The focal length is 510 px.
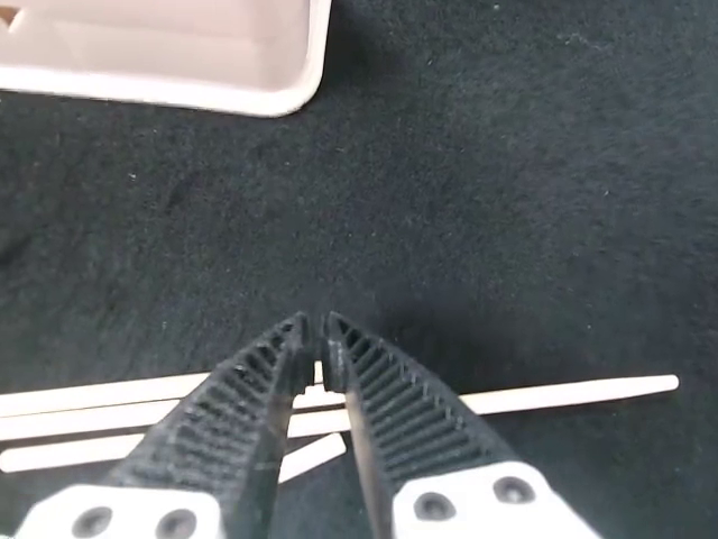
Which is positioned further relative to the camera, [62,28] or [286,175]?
[286,175]

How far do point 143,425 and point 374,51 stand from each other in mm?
142

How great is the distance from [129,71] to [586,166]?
150mm

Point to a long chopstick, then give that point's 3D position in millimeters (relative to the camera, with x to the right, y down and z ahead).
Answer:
(561, 391), at (62, 38, 152)

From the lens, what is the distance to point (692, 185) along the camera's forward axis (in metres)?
0.17

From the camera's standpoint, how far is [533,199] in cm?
16.7

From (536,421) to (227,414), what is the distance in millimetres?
99

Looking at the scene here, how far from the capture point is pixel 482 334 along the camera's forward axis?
156 mm

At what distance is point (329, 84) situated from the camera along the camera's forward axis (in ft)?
0.57

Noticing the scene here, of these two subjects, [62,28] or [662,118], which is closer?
[62,28]

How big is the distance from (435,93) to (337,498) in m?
0.13

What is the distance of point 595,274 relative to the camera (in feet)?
0.53

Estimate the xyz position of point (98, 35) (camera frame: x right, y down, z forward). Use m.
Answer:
(-0.069, -0.062, 0.140)

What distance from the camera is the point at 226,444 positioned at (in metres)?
0.09

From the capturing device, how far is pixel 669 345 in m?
0.16

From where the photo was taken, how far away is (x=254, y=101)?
167 mm

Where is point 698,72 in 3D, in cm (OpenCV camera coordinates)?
(12.2, -6.7, 17.9)
